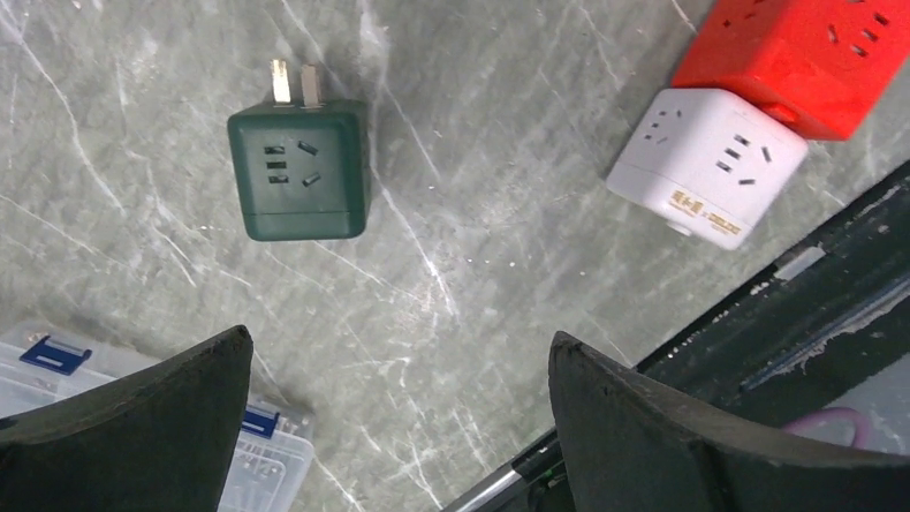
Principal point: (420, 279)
What translation, in inches, carries the fingertip point onto the red plug? Express it along the camera axes: x right, y down, z forward.
Answer: (6.2, -4.1, 1.8)
Quick one: the dark green cube adapter relative to the gripper fingertips, in inches, axes x right, y down, z forward?
Answer: (-1.8, -3.0, 2.5)
Relative to the camera, where is the white socket? Axes are x right, y down, z forward; units are inches.
Answer: (5.0, -2.1, 8.5)
